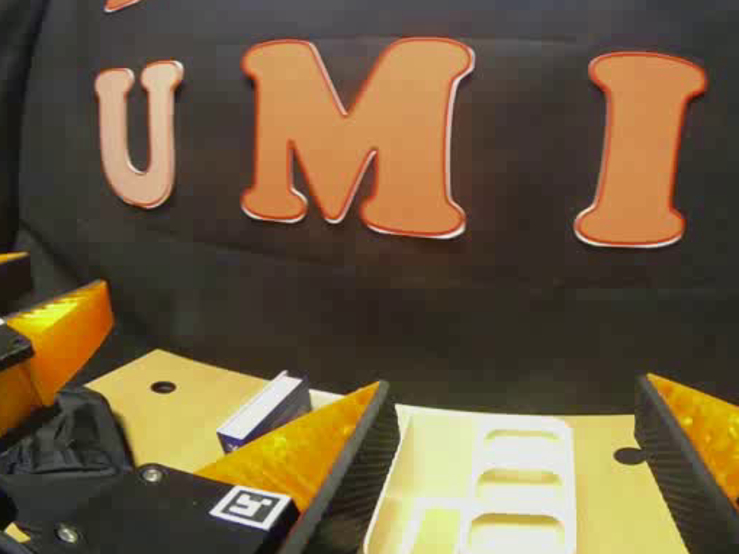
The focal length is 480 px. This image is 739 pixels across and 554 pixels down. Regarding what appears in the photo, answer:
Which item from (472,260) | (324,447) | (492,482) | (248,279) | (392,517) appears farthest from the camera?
(248,279)

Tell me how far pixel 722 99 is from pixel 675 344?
43.0cm

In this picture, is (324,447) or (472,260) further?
(472,260)

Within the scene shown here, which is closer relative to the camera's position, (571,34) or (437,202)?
(571,34)

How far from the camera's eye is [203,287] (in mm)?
878

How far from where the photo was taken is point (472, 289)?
67.6 cm

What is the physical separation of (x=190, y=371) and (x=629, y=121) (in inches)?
38.94

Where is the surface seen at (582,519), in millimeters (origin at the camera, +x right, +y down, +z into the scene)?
(242, 381, 493)

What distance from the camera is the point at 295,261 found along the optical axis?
76.8 centimetres

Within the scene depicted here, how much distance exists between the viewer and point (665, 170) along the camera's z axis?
1.660 feet

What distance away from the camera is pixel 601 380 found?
2.211 ft

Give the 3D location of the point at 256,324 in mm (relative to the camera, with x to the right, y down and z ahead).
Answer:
(-216, 105, 864)

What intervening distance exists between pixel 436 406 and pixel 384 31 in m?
0.698

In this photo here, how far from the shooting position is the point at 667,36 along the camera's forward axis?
43.6 cm

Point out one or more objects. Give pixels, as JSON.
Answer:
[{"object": "schoolbag", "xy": [60, 453]}]

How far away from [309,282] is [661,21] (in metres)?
0.697

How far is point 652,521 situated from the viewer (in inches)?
17.75

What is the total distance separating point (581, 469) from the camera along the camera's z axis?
1.952 feet
